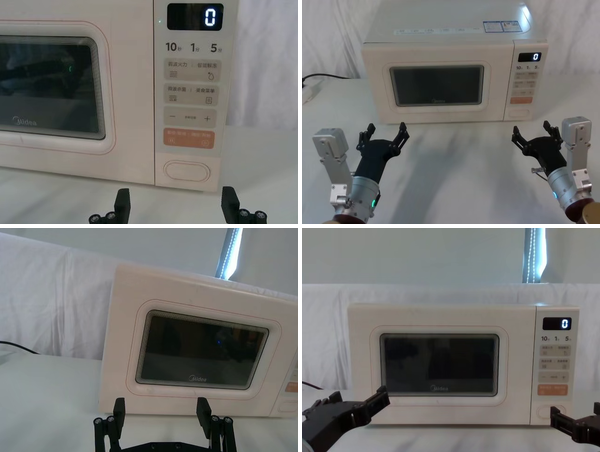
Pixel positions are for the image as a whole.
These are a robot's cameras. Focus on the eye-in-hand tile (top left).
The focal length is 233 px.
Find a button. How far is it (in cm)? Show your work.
Location: (184, 171)
Endpoints: (163, 169), (210, 173)
Span in the image = √((210 − 163)² + (173 − 169)²) = 47 px
True span ≈ 5.8 cm
Distance from the camera = focal length × true span ÷ span in the image = 233 × 5.8 ÷ 47 = 28.8 cm
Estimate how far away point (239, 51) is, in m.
0.520
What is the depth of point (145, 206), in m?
0.289
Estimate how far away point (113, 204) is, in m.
0.291
